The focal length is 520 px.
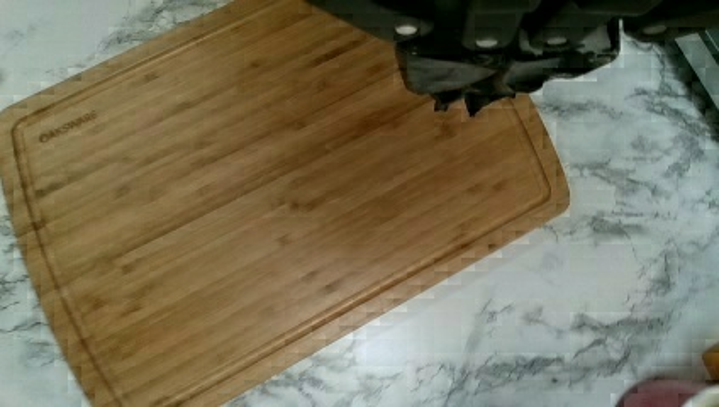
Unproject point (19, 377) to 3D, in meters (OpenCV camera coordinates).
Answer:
(-0.269, 0.138, 0.403)

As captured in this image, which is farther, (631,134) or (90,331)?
(631,134)

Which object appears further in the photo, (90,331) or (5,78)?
(5,78)

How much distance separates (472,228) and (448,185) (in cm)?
3.9

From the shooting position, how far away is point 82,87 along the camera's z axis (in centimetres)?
44.2

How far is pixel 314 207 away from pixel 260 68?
13.0 cm

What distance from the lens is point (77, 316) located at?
1.320ft

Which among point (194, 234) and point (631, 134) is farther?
point (631, 134)

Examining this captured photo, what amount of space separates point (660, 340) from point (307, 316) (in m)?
0.289

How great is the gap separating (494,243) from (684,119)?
214 mm

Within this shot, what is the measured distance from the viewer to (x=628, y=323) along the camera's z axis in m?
0.432

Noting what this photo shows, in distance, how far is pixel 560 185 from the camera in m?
0.435

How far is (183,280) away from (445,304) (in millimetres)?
208

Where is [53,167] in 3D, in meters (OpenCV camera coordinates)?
(-0.255, -0.025, 0.426)

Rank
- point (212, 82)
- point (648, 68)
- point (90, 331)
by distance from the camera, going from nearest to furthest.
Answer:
point (90, 331) < point (212, 82) < point (648, 68)

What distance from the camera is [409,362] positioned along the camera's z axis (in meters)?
0.418

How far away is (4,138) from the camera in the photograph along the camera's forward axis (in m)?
0.431

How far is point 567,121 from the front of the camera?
463 millimetres

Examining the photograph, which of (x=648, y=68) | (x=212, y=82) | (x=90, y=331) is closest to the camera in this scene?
(x=90, y=331)

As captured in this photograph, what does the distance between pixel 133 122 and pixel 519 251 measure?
33.8cm

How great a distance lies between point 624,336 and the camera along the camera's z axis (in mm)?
431

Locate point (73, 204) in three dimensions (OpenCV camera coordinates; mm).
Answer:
(-235, 5, 420)

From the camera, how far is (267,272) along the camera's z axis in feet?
1.349
